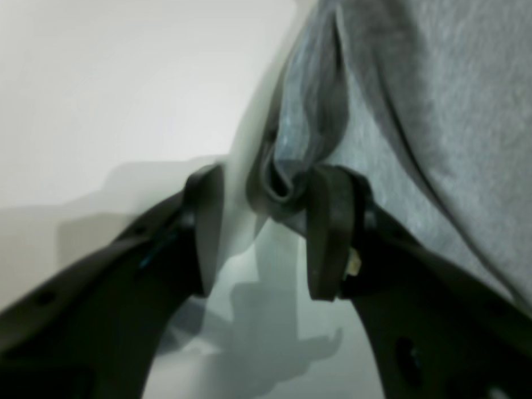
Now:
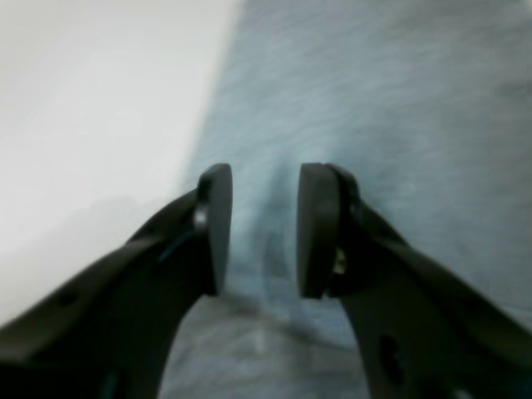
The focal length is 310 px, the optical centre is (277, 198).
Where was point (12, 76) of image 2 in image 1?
out of view
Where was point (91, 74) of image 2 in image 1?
out of view
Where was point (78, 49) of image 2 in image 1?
out of view
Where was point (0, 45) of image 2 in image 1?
out of view
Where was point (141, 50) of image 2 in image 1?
out of view
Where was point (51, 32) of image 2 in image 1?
out of view
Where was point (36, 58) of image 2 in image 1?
out of view
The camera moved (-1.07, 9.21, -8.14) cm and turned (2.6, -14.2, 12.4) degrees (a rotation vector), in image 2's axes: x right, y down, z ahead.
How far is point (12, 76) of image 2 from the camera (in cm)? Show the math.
In image 1: out of view, so can't triangulate
Depth ≈ 17.4 cm
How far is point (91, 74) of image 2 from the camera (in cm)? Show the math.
In image 1: out of view, so can't triangulate
Depth ≈ 18.5 cm
